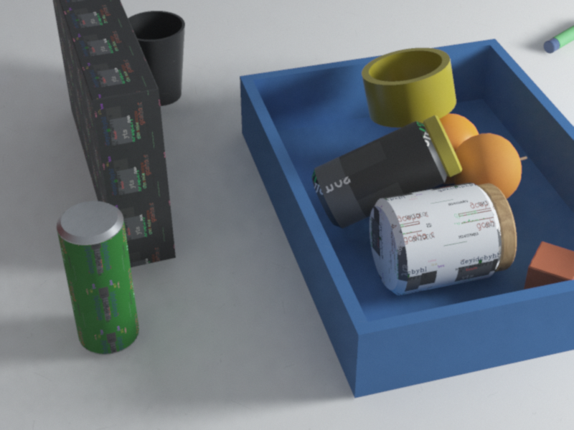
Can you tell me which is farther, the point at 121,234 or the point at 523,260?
the point at 523,260

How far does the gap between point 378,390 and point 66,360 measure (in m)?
0.268

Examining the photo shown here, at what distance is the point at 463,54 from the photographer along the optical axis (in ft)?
3.640

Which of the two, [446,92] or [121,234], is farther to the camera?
[446,92]

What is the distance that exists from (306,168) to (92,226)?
334 millimetres

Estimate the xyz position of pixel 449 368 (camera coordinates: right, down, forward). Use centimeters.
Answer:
(13.6, 12.9, 82.0)

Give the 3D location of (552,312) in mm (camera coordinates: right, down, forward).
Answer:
(219, 80, 811)

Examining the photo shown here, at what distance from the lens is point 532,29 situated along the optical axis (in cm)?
129.2

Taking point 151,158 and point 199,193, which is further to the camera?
point 199,193

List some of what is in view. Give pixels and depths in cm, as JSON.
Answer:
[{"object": "cup", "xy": [162, 50], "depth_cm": 109.8}, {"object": "box", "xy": [118, 121], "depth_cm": 83.1}]

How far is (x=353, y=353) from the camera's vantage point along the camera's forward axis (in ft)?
2.588

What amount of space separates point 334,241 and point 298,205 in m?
0.087

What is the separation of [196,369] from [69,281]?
0.131 metres

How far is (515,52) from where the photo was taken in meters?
1.246

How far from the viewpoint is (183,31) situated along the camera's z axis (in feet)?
3.640

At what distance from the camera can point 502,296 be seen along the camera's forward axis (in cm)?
79.6

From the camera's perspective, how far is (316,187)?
3.016ft

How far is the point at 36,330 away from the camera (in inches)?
34.34
